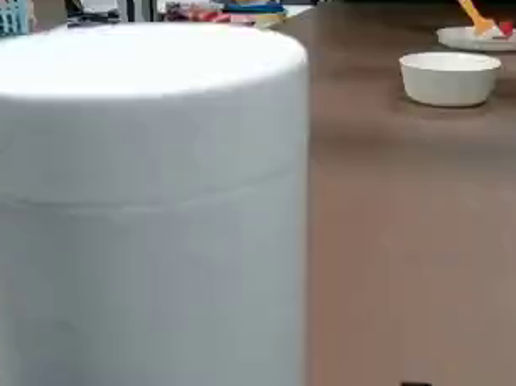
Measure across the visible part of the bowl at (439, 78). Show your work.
Real size ≈ 10.3 cm
Edges: (403, 80), (494, 80)
Size in pixels = 494 − 403 = 91 px
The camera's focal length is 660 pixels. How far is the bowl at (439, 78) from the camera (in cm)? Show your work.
Distance = focal length × real size / size in pixels = 660 × 10.3 / 91 = 74.7 cm
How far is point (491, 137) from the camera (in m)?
0.652
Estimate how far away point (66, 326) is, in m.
0.097
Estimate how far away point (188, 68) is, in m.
0.095
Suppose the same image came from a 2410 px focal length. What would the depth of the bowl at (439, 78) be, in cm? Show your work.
Distance = focal length × real size / size in pixels = 2410 × 10.3 / 91 = 272.8 cm
